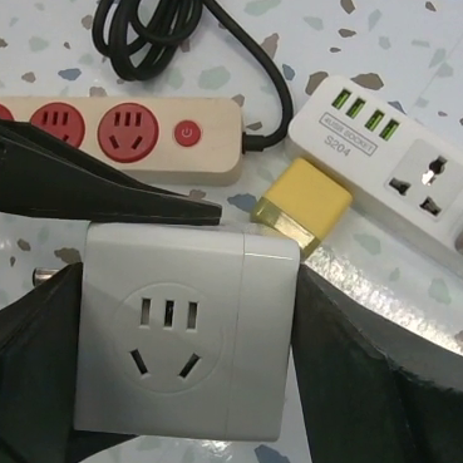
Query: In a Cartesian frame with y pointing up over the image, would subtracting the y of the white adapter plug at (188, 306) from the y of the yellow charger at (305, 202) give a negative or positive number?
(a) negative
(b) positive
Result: (b)
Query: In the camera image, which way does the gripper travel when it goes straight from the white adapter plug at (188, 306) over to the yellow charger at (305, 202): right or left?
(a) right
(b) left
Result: (a)
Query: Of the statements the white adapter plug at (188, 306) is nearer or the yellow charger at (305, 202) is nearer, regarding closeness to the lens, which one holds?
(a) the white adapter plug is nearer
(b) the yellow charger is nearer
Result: (a)
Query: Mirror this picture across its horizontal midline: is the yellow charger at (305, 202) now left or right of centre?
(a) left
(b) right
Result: (b)
